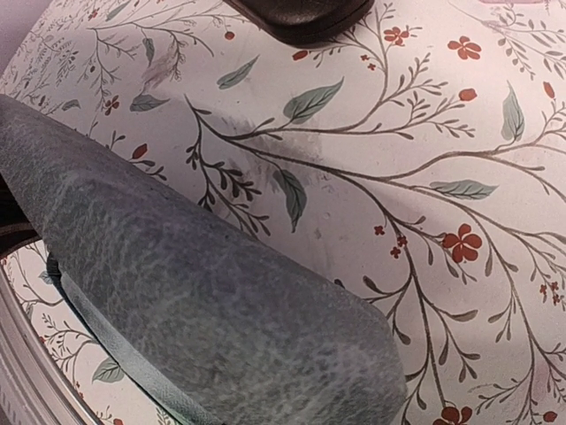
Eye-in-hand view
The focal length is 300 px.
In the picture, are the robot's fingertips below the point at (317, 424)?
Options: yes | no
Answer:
no
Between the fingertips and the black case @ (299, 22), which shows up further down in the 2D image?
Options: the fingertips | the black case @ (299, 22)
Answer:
the fingertips
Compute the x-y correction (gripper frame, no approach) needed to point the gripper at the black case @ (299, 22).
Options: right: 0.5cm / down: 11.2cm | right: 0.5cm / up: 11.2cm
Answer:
right: 0.5cm / up: 11.2cm
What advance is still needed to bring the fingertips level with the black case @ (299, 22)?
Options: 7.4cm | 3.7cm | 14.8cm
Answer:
7.4cm
